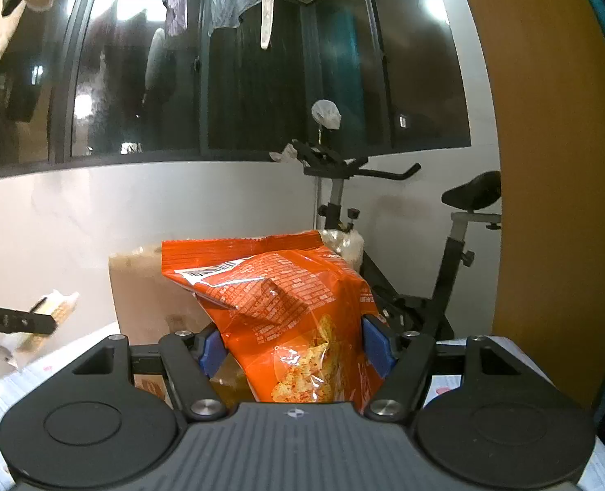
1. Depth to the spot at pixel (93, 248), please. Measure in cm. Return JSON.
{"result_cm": 101.7}
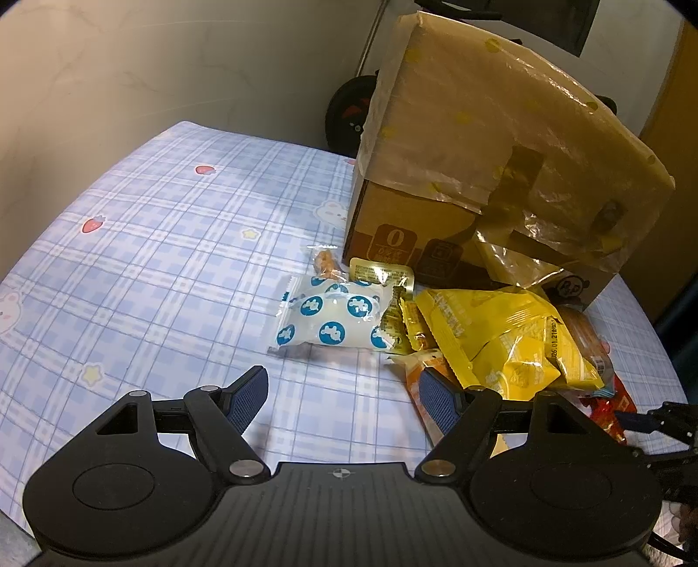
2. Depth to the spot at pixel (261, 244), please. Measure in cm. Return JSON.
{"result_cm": 28.5}
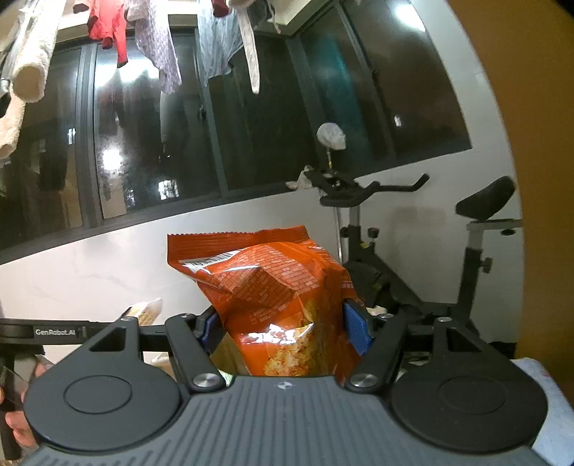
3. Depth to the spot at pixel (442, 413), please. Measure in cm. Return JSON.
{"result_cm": 3.9}
